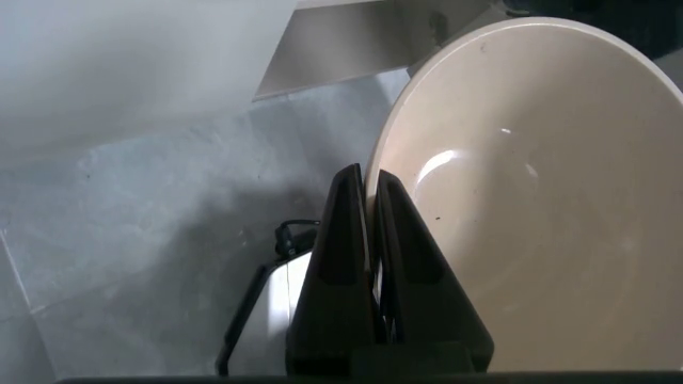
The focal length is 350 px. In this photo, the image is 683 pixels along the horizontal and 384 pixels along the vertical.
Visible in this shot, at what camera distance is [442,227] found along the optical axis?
173 millimetres

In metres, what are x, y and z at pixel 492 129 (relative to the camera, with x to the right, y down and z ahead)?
(0.072, -0.032, 0.164)

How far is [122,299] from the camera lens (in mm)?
637

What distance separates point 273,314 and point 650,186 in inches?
18.18

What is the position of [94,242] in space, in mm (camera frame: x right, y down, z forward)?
(-444, 84, 622)

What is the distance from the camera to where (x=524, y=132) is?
0.165 metres

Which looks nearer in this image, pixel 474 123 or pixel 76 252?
pixel 474 123

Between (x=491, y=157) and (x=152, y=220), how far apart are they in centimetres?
65.8

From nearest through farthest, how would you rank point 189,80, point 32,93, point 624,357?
point 624,357
point 32,93
point 189,80

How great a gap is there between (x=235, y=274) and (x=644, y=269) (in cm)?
68.3

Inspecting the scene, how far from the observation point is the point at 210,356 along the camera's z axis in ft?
2.281

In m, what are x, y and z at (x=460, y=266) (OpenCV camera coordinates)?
(0.060, 0.035, 0.173)

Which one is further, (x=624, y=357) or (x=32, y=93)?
(x=32, y=93)

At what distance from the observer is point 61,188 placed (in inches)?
23.83

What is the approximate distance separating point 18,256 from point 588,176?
0.785 metres

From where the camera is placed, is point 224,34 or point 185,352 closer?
point 224,34

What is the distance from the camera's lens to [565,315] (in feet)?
0.506

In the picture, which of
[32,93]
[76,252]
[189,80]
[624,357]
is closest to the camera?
[624,357]

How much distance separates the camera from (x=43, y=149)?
18.47 inches

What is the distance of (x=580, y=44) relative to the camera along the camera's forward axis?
12.8 centimetres

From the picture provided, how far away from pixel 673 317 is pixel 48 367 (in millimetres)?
807

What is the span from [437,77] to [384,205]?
0.055 meters

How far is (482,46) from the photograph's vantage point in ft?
0.401
